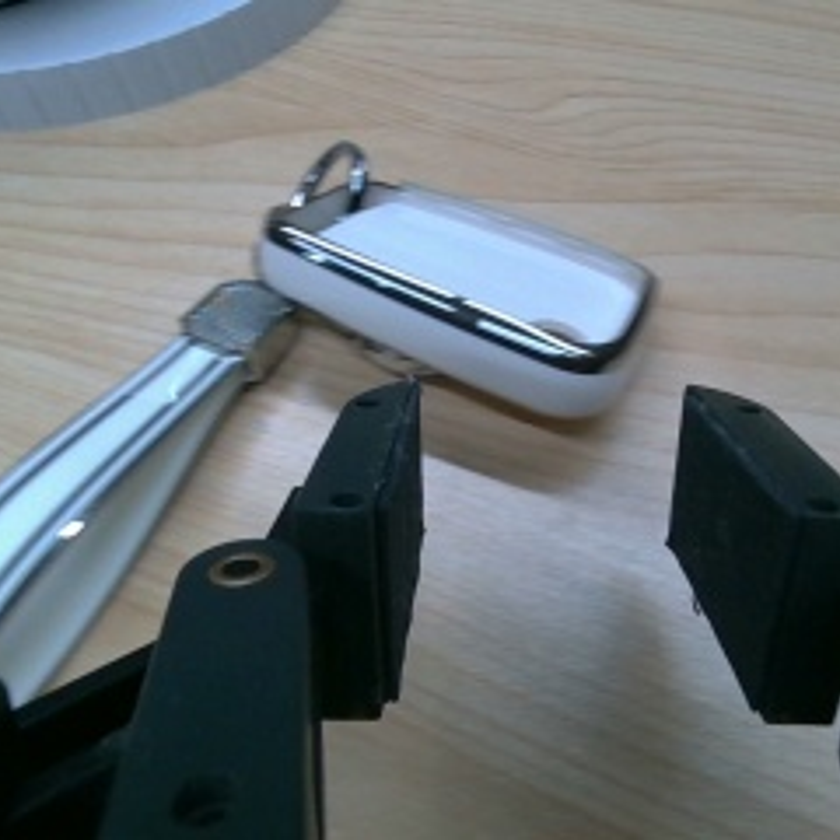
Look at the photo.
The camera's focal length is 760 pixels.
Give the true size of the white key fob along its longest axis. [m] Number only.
0.068
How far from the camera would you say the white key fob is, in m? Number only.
0.126
